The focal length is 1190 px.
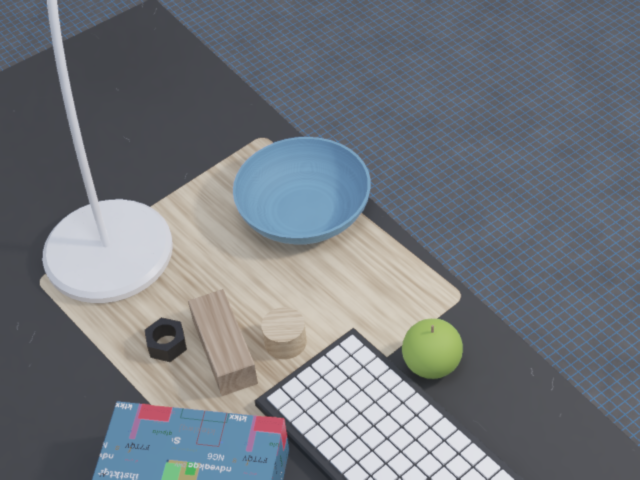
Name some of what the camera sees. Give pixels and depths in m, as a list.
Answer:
- block (223, 342): 1.190 m
- nut (162, 331): 1.237 m

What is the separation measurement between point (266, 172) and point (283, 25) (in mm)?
1293

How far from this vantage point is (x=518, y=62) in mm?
2469

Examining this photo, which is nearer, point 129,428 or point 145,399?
point 129,428

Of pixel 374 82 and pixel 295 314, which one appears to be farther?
pixel 374 82

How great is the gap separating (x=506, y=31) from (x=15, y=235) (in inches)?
57.62

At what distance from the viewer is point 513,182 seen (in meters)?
2.251

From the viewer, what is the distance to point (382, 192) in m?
2.256

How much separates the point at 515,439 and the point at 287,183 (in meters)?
0.409

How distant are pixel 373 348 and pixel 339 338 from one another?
0.037 metres

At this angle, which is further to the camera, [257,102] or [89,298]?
[257,102]

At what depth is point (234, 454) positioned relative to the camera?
3.549ft

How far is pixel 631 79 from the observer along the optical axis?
2.414 metres

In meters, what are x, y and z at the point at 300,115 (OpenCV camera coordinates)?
(-0.039, -0.251, 2.408)

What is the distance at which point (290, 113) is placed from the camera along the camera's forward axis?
2414 mm

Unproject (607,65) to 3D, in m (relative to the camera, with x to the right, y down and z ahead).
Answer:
(0.589, -0.357, 2.446)

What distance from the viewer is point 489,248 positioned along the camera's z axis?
7.055 feet

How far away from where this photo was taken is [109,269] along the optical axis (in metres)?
1.285
